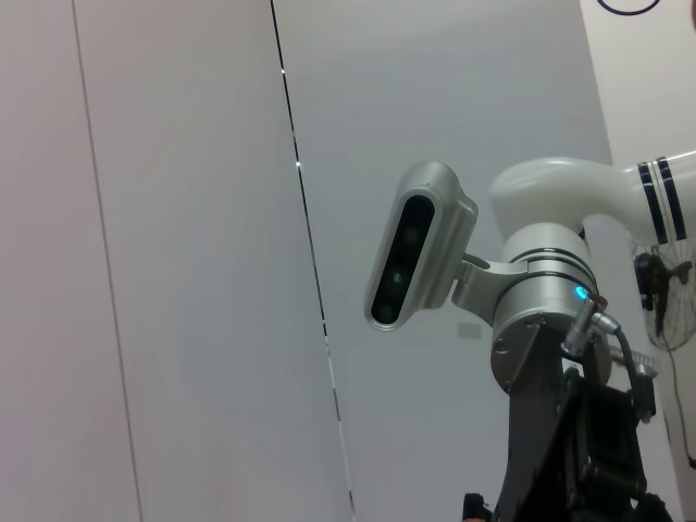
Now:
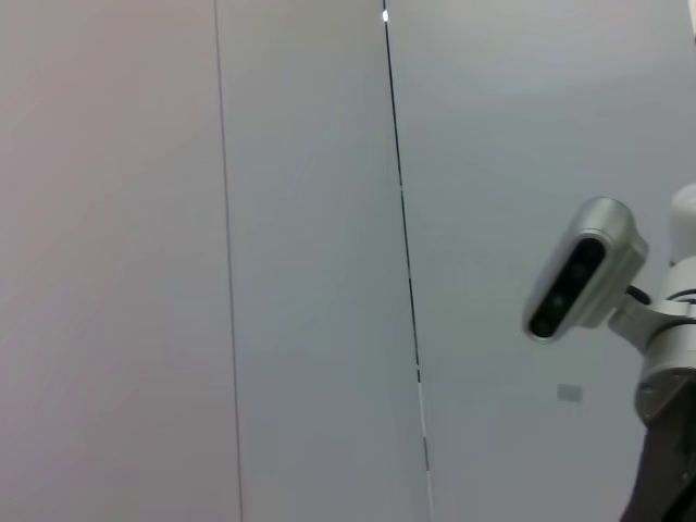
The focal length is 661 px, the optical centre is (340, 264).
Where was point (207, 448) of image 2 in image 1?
[92, 425]
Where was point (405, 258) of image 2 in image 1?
[302, 210]
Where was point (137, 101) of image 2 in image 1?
out of view
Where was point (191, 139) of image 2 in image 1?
[43, 90]
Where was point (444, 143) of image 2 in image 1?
[333, 88]
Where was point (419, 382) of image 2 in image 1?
[325, 334]
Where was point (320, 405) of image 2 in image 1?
[220, 367]
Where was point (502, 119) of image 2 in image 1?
[390, 60]
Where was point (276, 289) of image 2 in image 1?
[160, 251]
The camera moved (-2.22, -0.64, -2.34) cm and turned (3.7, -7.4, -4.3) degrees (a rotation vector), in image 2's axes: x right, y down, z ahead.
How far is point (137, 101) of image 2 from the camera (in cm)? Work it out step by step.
Same point in image 1: out of view, so can't triangulate
Depth by eye ≈ 51.1 cm
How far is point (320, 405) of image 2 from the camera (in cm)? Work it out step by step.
Same point in image 1: (220, 367)
Lens distortion: small
With the camera's turn undone = (220, 367) rotated by (-3.7, 7.4, 4.3) degrees = (297, 403)
Disparity in x = 297 − 320 = -23 px
Pixels from centre = 297 − 340 = -43 px
Depth = (focal length × move right − pixels from centre × move ahead) ÷ disparity = (661 × (-2.22) − (-43) × (-2.34)) ÷ (-23) = (-1467.42 − 100.62) ÷ (-23) = -1568.04 ÷ (-23) = 68.2 cm
